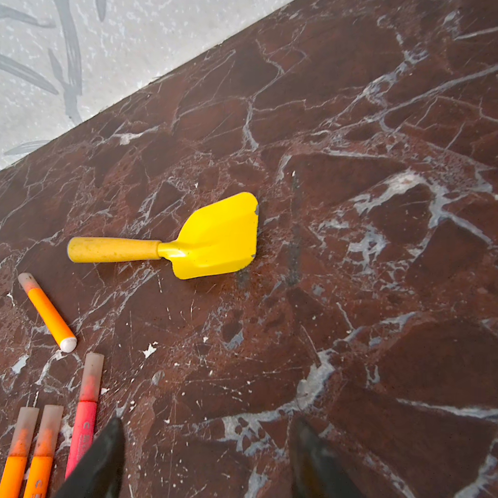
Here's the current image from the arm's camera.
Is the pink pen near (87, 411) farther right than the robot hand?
No.
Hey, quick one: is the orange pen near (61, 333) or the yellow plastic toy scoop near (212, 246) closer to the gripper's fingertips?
yellow plastic toy scoop
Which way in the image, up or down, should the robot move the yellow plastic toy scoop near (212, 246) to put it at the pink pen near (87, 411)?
down
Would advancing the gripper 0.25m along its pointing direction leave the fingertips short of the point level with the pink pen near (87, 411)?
No.
